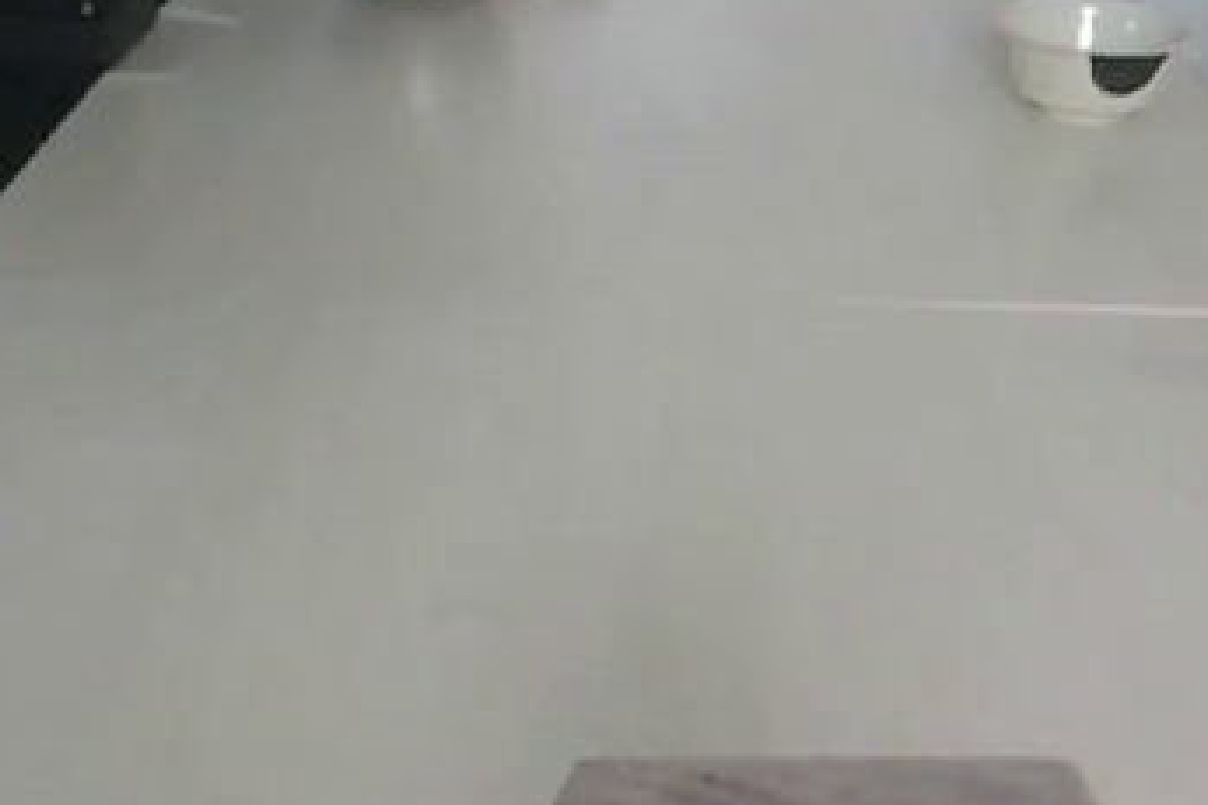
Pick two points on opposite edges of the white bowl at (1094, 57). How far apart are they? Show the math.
Physical size ≈ 9.9 cm
Edges: (1010, 53), (1167, 66)
Size in pixels = √((1167 - 1010)² + (66 - 53)²) = 158 px
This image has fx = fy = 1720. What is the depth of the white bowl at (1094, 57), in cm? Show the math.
Depth = focal length · physical size / size in pixels = 1720 · 9.9 / 158 = 107.8 cm
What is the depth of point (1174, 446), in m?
0.73
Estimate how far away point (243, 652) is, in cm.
57.5
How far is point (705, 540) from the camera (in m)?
0.65
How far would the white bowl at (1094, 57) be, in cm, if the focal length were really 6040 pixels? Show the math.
Depth = focal length · physical size / size in pixels = 6040 · 9.9 / 158 = 378.5 cm
